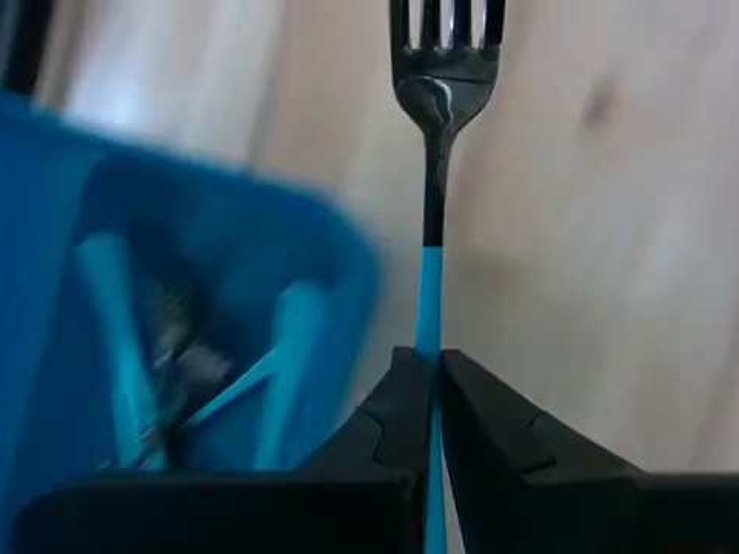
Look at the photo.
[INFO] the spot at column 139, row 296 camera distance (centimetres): 25.0
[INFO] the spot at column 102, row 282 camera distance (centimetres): 25.3
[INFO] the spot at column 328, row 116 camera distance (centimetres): 22.3
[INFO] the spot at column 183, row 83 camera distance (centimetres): 24.4
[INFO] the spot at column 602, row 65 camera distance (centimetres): 19.0
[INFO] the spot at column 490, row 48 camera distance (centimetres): 10.4
